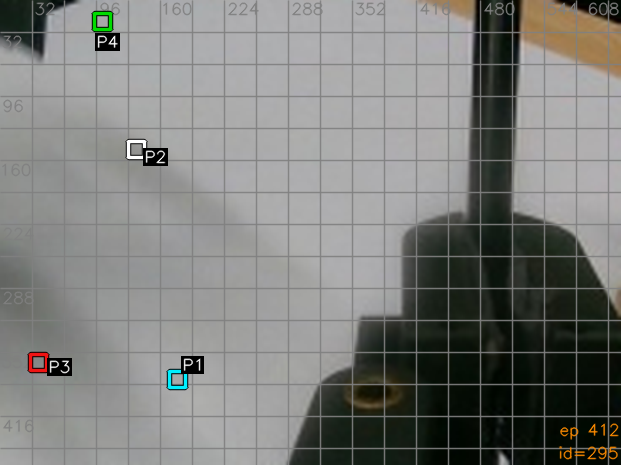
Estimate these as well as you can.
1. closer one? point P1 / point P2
point P1
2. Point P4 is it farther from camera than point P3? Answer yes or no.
yes
